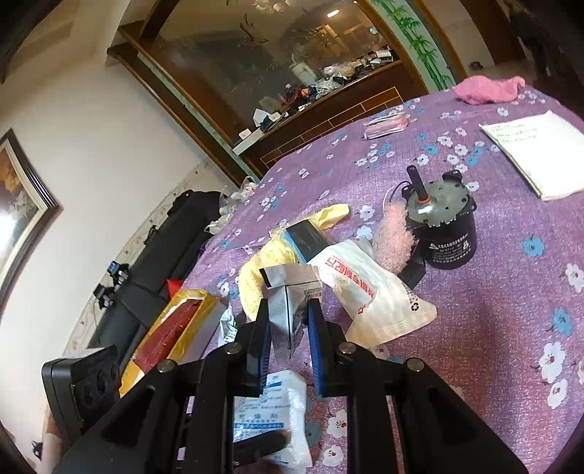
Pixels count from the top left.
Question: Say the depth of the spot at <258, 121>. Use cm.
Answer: 121.9 centimetres

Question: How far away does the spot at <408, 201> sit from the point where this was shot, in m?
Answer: 0.162 metres

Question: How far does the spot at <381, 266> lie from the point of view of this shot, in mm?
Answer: 156 millimetres

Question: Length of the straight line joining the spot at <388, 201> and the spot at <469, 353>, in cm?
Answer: 20.5 centimetres

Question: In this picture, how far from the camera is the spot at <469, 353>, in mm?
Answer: 100 millimetres

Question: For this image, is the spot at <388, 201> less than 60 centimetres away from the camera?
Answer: Yep

